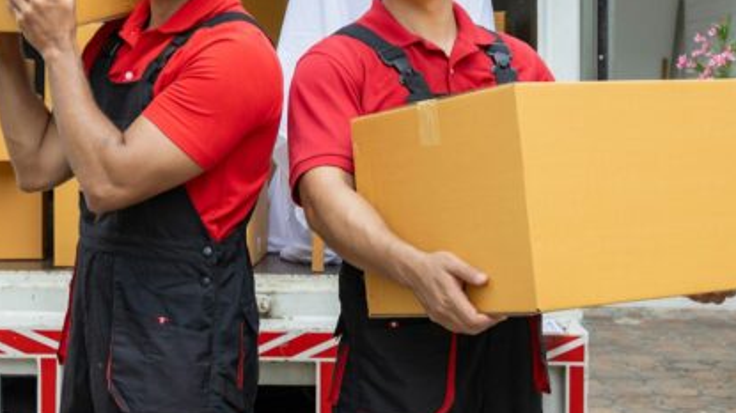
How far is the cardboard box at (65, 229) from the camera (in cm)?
343.2
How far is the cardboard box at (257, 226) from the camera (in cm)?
354.1
